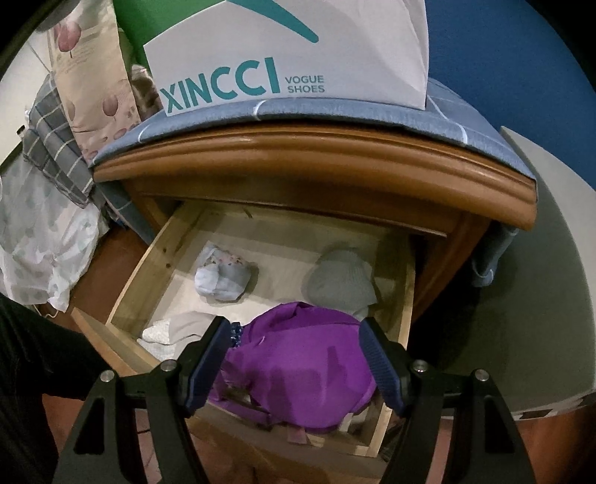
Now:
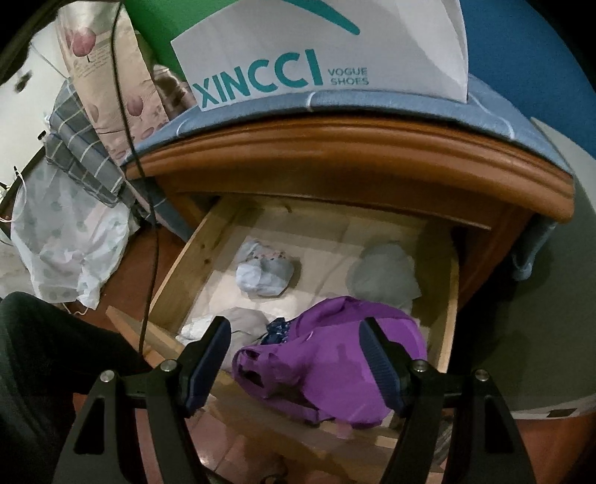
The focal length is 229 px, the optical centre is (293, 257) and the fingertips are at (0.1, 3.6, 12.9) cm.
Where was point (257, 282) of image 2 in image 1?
[214, 287]
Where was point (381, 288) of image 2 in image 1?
[335, 294]
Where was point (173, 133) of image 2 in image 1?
[136, 139]
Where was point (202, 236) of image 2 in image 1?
[164, 240]
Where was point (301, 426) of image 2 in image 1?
[255, 430]
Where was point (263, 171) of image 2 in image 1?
[222, 178]
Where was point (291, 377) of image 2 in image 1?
[241, 381]
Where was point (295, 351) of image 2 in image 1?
[247, 355]
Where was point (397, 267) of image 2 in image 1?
[353, 274]
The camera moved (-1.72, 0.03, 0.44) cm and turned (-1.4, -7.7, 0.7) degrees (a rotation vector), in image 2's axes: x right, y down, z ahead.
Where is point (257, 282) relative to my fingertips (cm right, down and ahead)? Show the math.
Same point in image 1: (214, 287)
Lens distortion: small
Corrected for the turn = (214, 287) rotated by (1.4, 7.7, -0.7) degrees = (248, 281)
Disparity in x = 248 - 257 = -9 px, too small to triangulate
Depth by eye ~ 29.3 cm
Right of the camera ~ -4.7 cm
Down from the camera ~ 3.4 cm
From the fingertips = (right, down, depth) - fingertips = (-4.7, 3.4, 29.3) - (0.1, 3.6, 12.9) = (-4.8, -0.2, 16.4) cm
Would closing now pinch that exact spot? no
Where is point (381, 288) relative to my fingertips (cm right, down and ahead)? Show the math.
Same point in image 1: (335, 294)
Lens distortion: too large to triangulate
Depth by eye ~ 24.7 cm
Right of the camera ~ 10.0 cm
Down from the camera ~ 3.6 cm
From the fingertips = (right, down, depth) - fingertips = (10.0, 3.6, 24.7) - (0.1, 3.6, 12.9) = (9.9, 0.0, 11.8) cm
Would closing now pinch that exact spot? no
